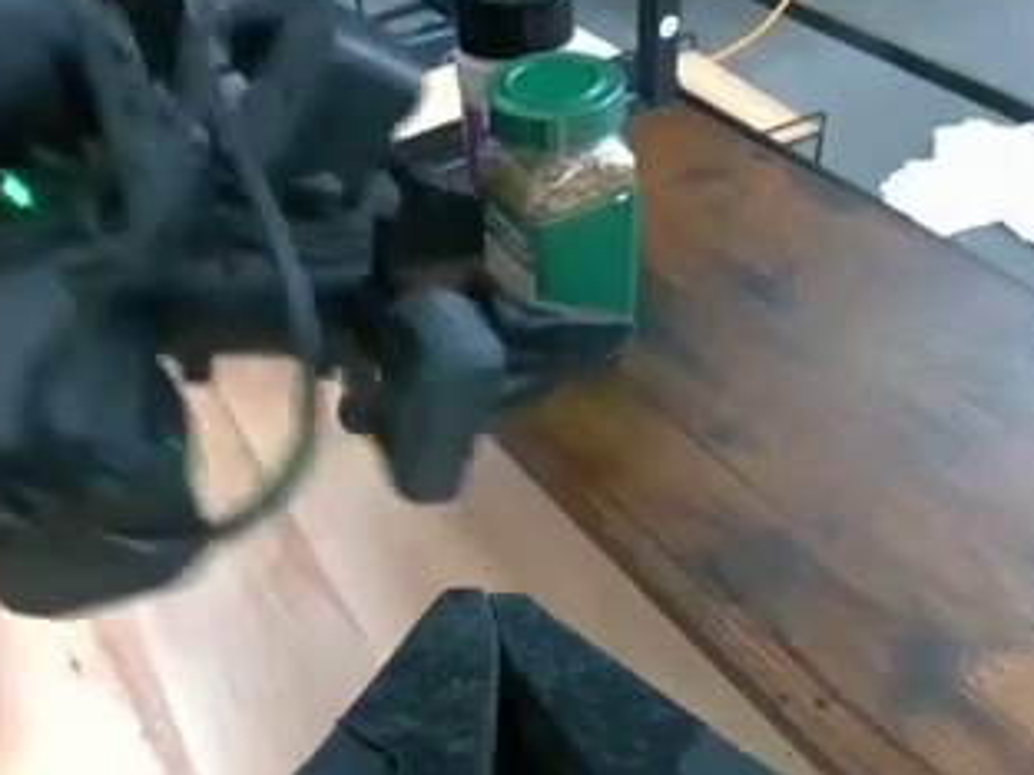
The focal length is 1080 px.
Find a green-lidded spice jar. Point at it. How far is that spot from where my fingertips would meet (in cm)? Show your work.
Where the fingertips would meet: at (493, 636), depth ≈ 10.9 cm
Green-lidded spice jar: at (561, 180), depth ≈ 34.7 cm
Forward = object depth - fingertip depth = 34.7 - 10.9 = 23.8 cm
Right of the fingertips ≈ 4.5 cm
Down from the fingertips ≈ -10.6 cm
Straight-line distance = sqrt(forward^2 + right^2 + down^2) = sqrt(23.8^2 + 4.5^2 + (-10.6)^2) = 26.4 cm
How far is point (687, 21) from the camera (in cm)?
260.3
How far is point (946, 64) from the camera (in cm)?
229.4
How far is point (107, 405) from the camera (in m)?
0.261
